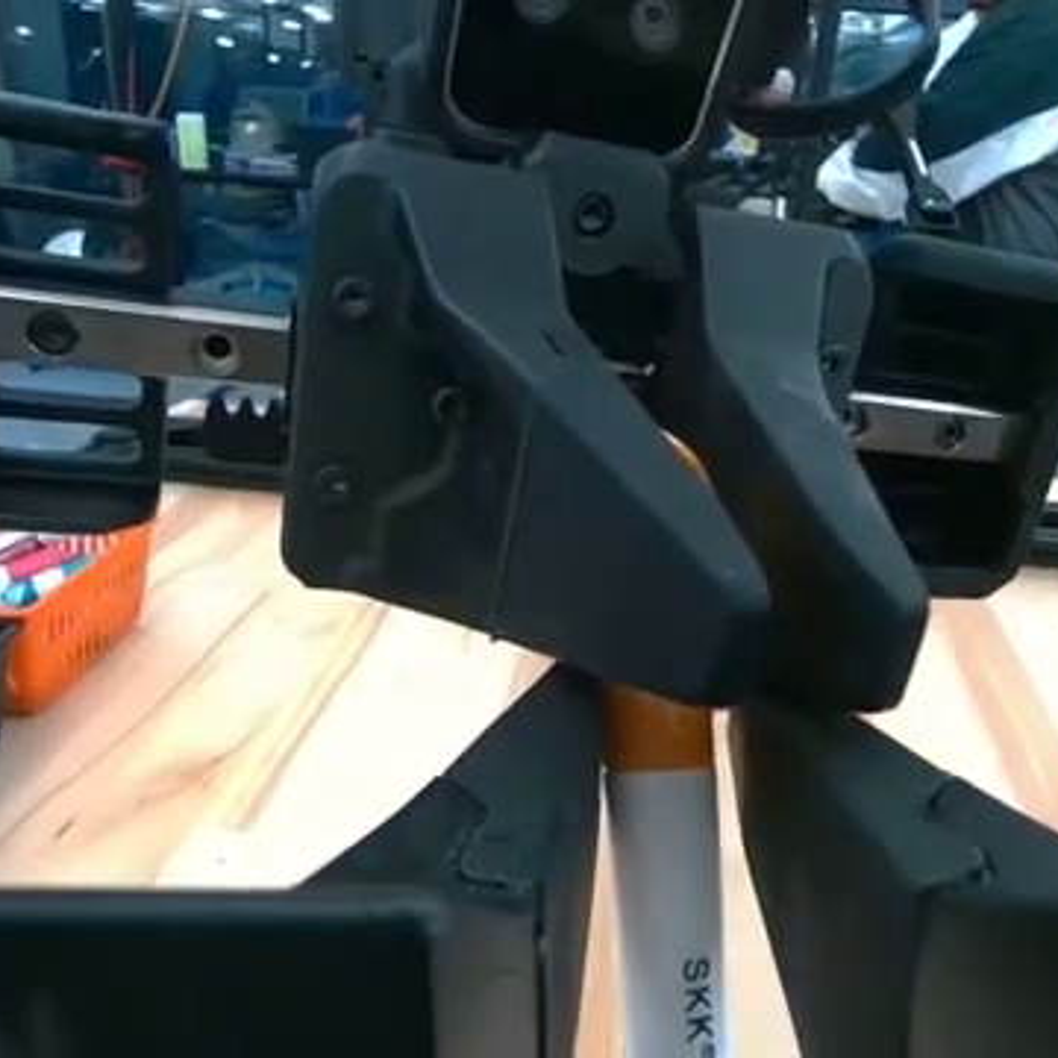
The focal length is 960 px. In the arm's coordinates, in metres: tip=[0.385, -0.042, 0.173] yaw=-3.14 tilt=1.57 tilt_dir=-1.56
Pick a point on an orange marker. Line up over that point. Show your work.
Orange marker: pixel (659, 739)
Where the gripper would land: (673, 703)
Error right in the image ~ -0.002 m
Error up in the image ~ -0.015 m
Image right, in the arm's axes = (cos(yaw), sin(yaw)) = (cos(-3.14), sin(-3.14)) = (-1.000, -0.002)
Image up, in the arm's axes = (-sin(yaw), cos(yaw)) = (0.002, -1.000)
Move = error right * image right + error up * image up = -0.002 * (-1.000, -0.002) + (-0.015) * (0.002, -1.000) = (0.002, 0.015) m
New position = tip + move = (0.385, -0.042) + (0.002, 0.015) = (0.387, -0.027) m
Distance to move = sqrt(0.002**2 + 0.015**2) = 0.015 m
Already lined up (within 0.02 m)? 0.015 < 0.02, so yes
